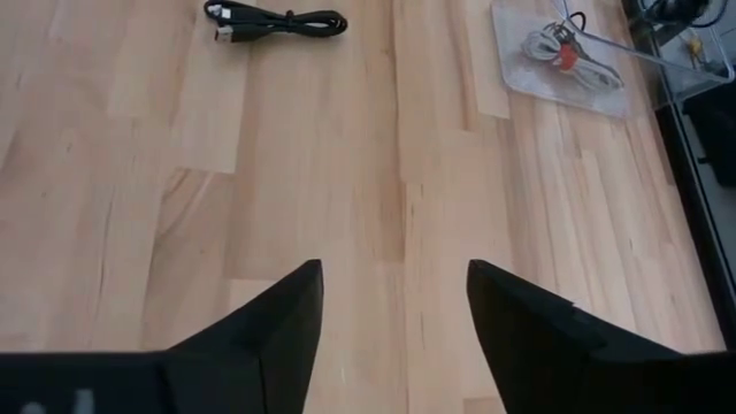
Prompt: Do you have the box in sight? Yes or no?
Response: Yes

